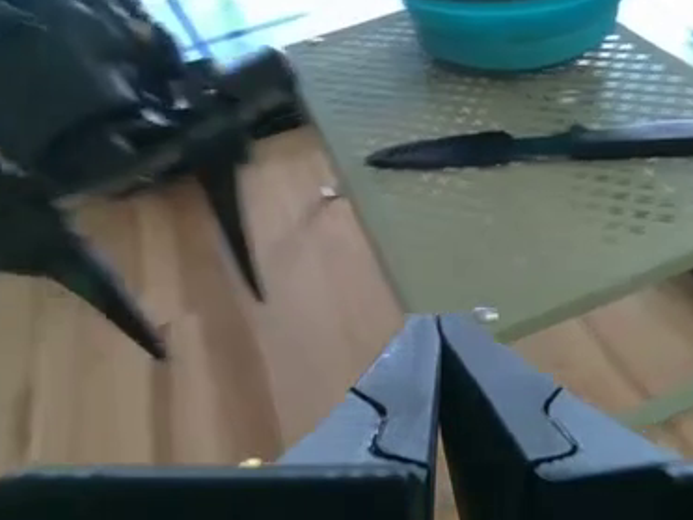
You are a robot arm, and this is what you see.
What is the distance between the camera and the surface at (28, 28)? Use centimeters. About 22.1 centimeters.
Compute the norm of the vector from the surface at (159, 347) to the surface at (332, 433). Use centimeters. About 23.7 centimeters, straight-line.
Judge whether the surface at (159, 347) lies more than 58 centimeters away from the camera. No.
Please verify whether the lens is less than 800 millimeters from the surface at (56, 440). Yes.
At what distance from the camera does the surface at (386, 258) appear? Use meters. I'd estimate 0.297 meters.
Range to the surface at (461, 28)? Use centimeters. Depth: 34.9 centimeters.
